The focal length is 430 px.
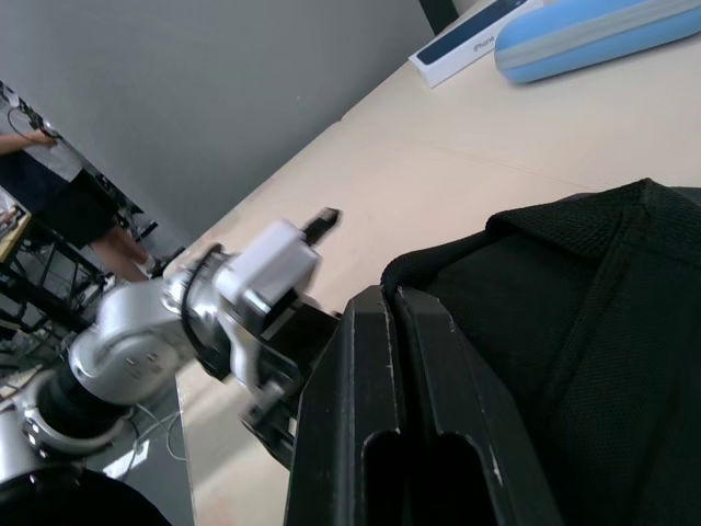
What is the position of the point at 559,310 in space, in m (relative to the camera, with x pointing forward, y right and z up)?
(0.094, 0.046, -0.011)

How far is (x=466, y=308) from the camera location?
10.7 cm

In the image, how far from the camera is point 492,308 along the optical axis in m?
0.101

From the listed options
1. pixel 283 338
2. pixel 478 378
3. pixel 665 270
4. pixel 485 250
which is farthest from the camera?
pixel 283 338

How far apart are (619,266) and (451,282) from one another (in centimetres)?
3.9

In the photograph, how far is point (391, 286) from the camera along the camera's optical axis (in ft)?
0.337

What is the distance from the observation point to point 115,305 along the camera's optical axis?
0.891 feet

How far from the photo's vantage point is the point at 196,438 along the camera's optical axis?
0.358m

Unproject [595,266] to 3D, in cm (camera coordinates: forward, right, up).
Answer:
(9.1, 5.2, -0.1)

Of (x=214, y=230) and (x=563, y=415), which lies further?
(x=214, y=230)

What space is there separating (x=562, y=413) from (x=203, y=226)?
78.9cm

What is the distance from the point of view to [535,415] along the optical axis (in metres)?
0.080

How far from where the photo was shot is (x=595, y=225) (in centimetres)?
10.0

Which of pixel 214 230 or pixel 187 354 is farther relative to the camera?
pixel 214 230

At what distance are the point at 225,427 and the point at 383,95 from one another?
1.828 feet

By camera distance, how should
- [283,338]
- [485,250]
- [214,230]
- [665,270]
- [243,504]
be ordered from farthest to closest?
[214,230], [243,504], [283,338], [485,250], [665,270]

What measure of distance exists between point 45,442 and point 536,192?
0.404m

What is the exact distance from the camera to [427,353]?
0.069m

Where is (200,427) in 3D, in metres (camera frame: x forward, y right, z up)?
(0.367, -0.128, -0.142)

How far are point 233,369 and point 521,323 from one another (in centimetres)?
16.8

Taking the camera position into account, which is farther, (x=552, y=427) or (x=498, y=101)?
(x=498, y=101)

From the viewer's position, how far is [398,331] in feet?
0.267

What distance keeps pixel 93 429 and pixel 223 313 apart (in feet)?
0.597
